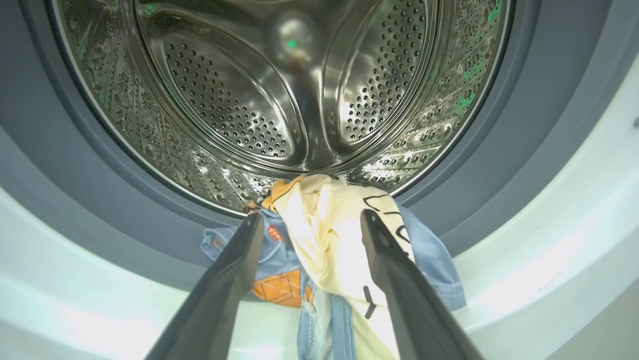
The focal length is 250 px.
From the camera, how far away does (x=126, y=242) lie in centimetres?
14.5

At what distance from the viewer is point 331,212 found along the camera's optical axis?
0.164 metres

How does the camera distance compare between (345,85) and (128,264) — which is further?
(345,85)

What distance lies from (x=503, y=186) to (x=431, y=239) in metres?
0.055

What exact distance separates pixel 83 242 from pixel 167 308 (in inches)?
2.57

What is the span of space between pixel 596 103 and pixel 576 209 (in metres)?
0.075

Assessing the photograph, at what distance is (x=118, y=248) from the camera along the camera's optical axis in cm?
14.0

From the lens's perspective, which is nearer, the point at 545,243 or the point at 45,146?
the point at 45,146

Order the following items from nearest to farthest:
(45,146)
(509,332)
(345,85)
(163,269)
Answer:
(45,146) → (163,269) → (509,332) → (345,85)

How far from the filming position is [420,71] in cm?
39.1

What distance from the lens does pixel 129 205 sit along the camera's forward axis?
0.165 metres

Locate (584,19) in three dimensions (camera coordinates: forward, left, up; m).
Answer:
(0.104, -0.121, 0.071)

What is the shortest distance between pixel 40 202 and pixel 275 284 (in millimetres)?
132

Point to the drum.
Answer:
(235, 110)

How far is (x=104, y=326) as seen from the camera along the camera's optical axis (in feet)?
0.508

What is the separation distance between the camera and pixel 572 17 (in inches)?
4.32

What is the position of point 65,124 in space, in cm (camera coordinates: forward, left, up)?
(13.5, 14.4, 2.9)

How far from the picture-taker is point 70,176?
0.426 ft
